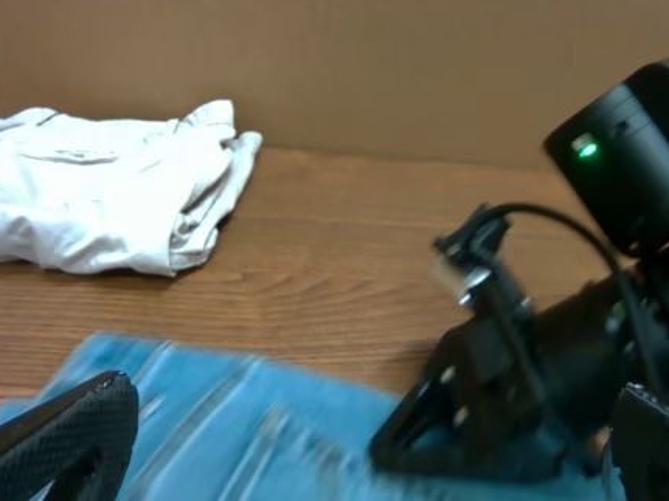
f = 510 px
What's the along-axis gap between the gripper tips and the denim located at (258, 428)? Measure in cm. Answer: about 12.6 cm
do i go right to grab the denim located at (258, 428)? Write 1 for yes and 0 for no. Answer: 0
